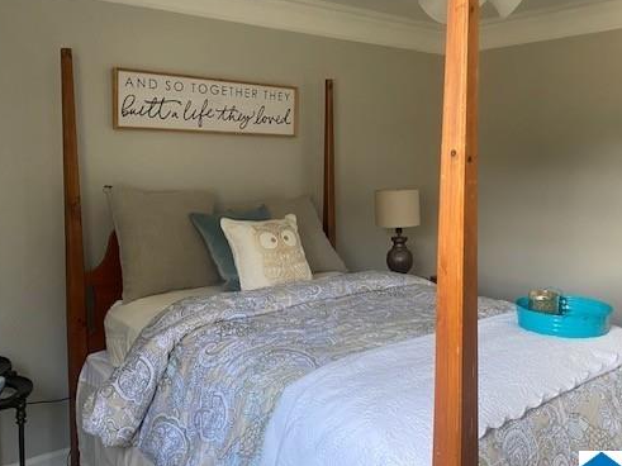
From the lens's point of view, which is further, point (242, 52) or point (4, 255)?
point (242, 52)

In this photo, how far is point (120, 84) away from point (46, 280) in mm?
964

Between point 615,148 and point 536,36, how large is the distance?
35.3 inches

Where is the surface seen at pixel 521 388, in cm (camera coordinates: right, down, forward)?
(57, 42, 164)

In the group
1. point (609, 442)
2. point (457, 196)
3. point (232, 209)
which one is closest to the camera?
point (457, 196)

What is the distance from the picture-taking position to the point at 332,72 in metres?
3.67

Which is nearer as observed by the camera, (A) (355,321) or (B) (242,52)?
(A) (355,321)

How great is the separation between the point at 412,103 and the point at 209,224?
1.97 m

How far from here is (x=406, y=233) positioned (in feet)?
13.8

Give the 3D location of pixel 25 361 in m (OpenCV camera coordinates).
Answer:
(-1.26, 0.57, 2.74)

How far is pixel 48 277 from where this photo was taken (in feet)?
9.08

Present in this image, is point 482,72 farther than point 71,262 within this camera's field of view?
Yes

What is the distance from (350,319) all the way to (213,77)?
5.23 ft

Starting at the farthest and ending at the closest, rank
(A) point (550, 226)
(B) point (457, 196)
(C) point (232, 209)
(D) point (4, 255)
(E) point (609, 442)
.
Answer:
(A) point (550, 226), (C) point (232, 209), (D) point (4, 255), (E) point (609, 442), (B) point (457, 196)

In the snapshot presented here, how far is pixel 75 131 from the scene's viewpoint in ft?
8.71

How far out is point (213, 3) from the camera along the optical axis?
3.12 metres

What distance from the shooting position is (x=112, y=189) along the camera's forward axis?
276 centimetres

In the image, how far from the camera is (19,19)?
2.59 m

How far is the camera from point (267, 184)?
344cm

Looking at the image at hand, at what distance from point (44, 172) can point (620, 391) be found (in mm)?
2402

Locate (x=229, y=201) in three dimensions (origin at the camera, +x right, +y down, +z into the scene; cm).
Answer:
(-44, -17, 328)

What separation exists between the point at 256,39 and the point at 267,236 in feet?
4.11

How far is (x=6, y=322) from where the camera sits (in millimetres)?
2672
